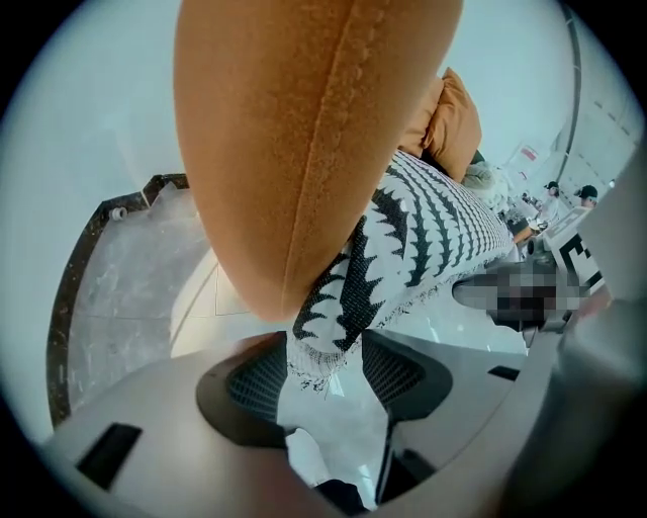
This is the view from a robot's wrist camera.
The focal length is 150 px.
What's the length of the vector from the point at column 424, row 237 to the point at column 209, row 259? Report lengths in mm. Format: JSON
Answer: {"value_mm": 518}
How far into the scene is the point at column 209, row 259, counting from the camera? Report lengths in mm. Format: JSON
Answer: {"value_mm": 393}
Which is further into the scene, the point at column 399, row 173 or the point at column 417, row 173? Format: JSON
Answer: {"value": "point at column 417, row 173"}
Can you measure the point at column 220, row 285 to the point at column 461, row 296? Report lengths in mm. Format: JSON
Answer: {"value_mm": 498}
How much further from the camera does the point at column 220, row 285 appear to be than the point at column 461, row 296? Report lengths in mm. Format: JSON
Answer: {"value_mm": 211}
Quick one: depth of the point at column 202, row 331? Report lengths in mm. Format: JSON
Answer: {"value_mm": 288}
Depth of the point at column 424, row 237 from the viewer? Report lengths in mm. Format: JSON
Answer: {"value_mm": 169}
